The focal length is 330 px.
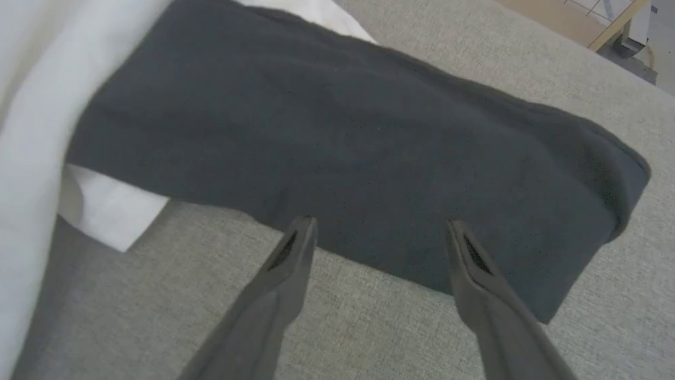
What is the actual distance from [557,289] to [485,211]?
0.048 metres

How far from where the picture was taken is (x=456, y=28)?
0.673 ft

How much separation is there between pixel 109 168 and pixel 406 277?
0.140 metres

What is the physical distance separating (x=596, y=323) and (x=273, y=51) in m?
0.204

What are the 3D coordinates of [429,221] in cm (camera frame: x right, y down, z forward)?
(4.3, 1.5, 15.3)

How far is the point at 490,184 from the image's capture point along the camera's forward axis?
0.524ft

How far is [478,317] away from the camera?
74mm

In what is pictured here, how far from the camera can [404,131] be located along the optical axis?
164 mm

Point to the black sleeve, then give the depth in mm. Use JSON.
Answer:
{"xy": [353, 136], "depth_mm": 162}

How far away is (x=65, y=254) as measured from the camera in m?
0.141

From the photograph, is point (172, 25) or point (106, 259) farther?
point (172, 25)

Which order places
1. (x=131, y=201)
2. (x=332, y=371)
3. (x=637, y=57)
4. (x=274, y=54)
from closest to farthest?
(x=332, y=371) < (x=131, y=201) < (x=274, y=54) < (x=637, y=57)

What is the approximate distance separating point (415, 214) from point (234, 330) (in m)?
0.105

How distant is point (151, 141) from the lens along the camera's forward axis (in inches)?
6.15

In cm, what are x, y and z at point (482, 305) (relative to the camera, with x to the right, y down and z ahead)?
(3.3, 2.6, 7.3)

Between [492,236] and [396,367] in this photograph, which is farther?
[492,236]

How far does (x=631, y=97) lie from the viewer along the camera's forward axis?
0.198 meters

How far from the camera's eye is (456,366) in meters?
0.129
